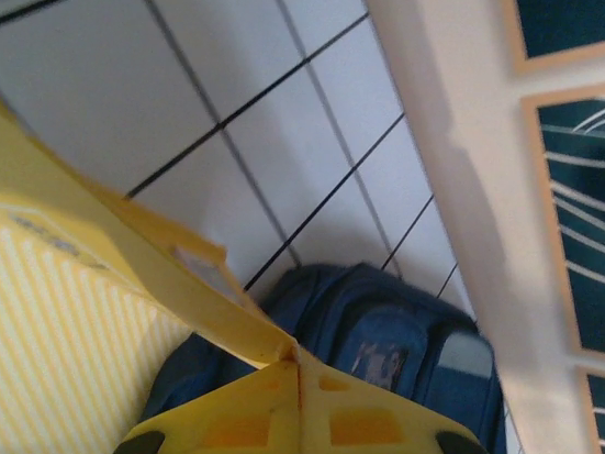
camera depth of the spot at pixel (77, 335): 21.2 cm.
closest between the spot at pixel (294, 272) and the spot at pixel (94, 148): The spot at pixel (94, 148).
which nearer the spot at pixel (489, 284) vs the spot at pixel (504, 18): The spot at pixel (504, 18).
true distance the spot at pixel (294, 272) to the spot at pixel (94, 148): 15.4 cm.
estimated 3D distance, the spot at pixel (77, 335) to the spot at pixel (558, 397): 61.2 cm.
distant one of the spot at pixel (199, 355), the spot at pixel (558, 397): The spot at pixel (558, 397).
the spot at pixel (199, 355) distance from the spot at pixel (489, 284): 39.6 cm.
